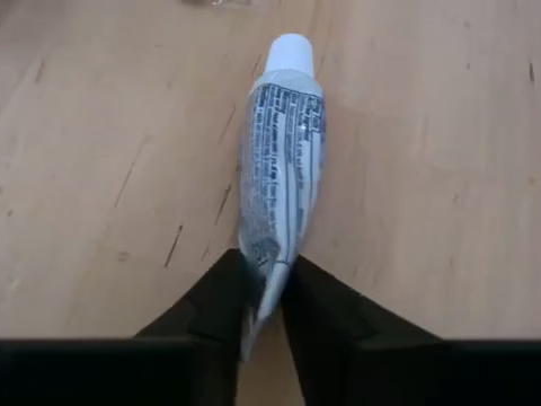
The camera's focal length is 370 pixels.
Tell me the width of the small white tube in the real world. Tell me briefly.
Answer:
I'd say 1.8cm.
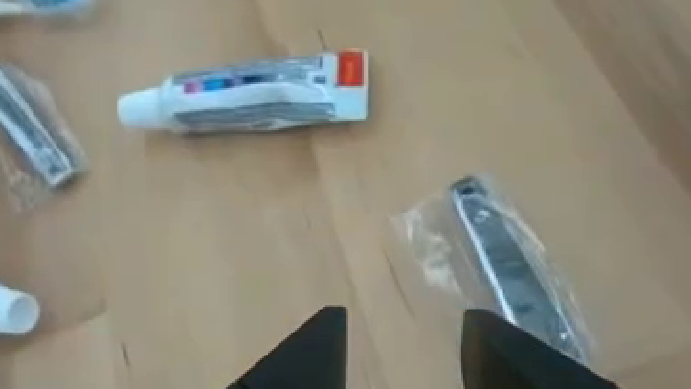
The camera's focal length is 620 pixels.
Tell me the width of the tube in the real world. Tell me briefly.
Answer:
I'd say 2.5cm.
